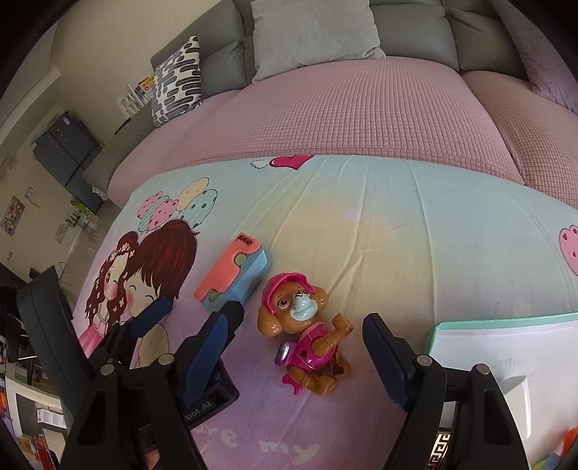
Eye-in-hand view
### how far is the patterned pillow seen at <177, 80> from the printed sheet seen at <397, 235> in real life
40.8 in

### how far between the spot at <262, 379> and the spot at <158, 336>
5.1 in

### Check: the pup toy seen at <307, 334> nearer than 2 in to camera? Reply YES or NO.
NO

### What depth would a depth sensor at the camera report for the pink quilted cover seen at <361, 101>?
10.5 in

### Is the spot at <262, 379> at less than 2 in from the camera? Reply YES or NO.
NO

